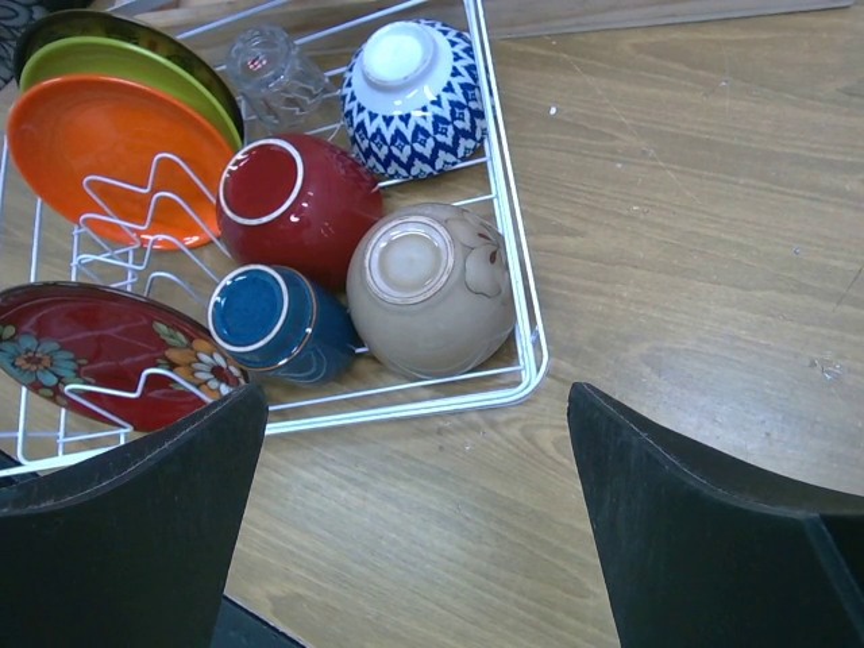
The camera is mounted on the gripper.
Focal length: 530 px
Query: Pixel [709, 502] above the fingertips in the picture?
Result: No
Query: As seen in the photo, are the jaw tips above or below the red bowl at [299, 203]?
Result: Below
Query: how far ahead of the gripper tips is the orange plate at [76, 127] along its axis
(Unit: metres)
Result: 0.25 m
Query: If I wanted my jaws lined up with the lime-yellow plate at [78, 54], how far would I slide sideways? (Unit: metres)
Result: Left 0.22 m
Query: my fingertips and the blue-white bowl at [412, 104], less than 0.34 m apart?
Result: Yes
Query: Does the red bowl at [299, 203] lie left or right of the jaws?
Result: Left
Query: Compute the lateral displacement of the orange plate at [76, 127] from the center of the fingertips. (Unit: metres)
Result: Left 0.23 m
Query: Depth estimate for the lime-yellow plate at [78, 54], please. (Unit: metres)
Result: 0.33 m
